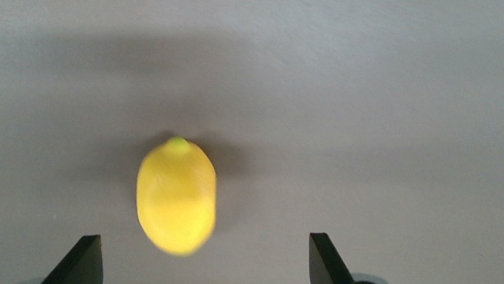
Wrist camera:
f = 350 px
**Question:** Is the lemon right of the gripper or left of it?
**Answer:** Left.

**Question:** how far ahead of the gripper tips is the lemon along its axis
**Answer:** 0.085 m.

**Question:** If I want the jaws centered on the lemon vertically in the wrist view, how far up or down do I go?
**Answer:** Up 0.005 m.

